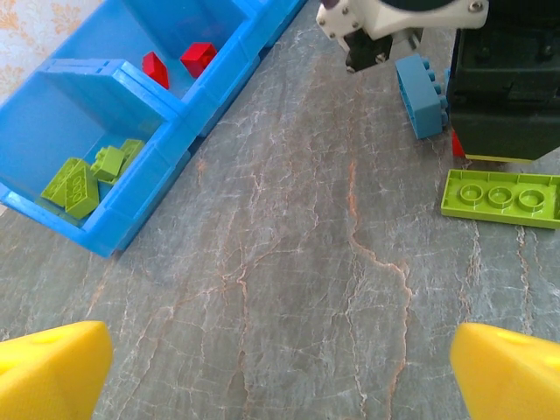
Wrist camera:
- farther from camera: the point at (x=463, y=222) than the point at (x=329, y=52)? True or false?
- False.
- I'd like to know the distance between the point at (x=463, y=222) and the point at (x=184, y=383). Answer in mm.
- Around 225 mm, point to point.
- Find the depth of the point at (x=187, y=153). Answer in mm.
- The point at (x=187, y=153) sits about 377 mm away.
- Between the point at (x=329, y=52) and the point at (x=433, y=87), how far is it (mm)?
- Close to 165 mm.
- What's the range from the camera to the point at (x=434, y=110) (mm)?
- I'd estimate 249 mm.
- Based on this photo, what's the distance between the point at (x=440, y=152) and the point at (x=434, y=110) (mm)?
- Roughly 32 mm.
